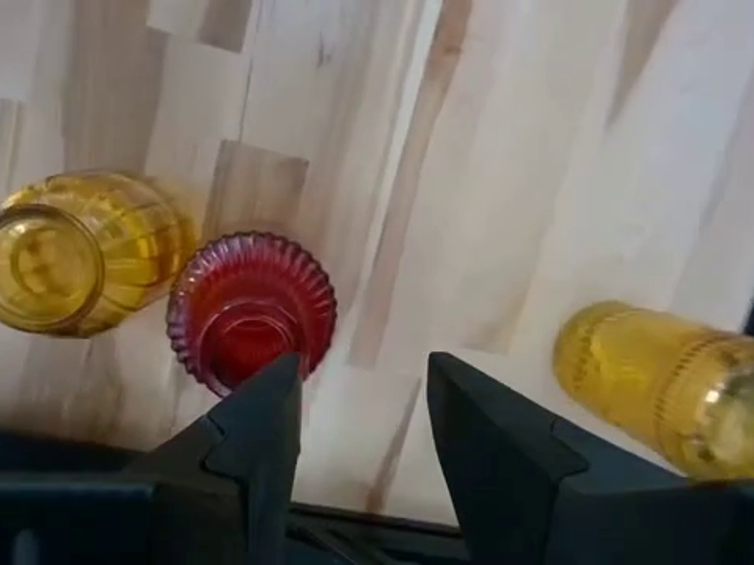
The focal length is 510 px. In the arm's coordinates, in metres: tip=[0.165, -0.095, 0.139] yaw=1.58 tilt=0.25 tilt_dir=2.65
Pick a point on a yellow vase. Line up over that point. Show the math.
Yellow vase: at (73, 253)
Where the gripper would land: (309, 285)
Gap right in the image ~ -0.078 m
Gap up in the image ~ 0.025 m
Image right, in the arm's axes = (cos(yaw), sin(yaw)) = (cos(1.58), sin(1.58)) = (-0.009, 1.000)
Image up, in the arm's axes = (-sin(yaw), cos(yaw)) = (-1.000, -0.009)
Move = gap right * image right + gap up * image up = -0.078 * (-0.009, 1.000) + 0.025 * (-1.000, -0.009) = (-0.024, -0.078) m
Goal = tip + move = (0.165, -0.095) + (-0.024, -0.078) = (0.141, -0.173) m
Length of the move = sqrt((-0.024)**2 + (-0.078)**2) = 0.082 m
Lined up before the move (within 0.02 m)? 0.082 >= 0.02, so no
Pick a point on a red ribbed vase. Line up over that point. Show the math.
Red ribbed vase: at (252, 306)
Where the gripper would land: (309, 285)
Gap right in the image ~ -0.026 m
Gap up in the image ~ 0.010 m, ignoring height (the point only appears below the landing spot because of the viewpoint)
Image right, in the arm's axes = (cos(yaw), sin(yaw)) = (cos(1.58), sin(1.58)) = (-0.009, 1.000)
Image up, in the arm's axes = (-sin(yaw), cos(yaw)) = (-1.000, -0.009)
Move = gap right * image right + gap up * image up = -0.026 * (-0.009, 1.000) + 0.010 * (-1.000, -0.009) = (-0.010, -0.026) m
Goal = tip + move = (0.165, -0.095) + (-0.010, -0.026) = (0.155, -0.121) m
Length of the move = sqrt((-0.010)**2 + (-0.026)**2) = 0.028 m
Lined up before the move (within 0.02 m)? 0.028 >= 0.02, so no
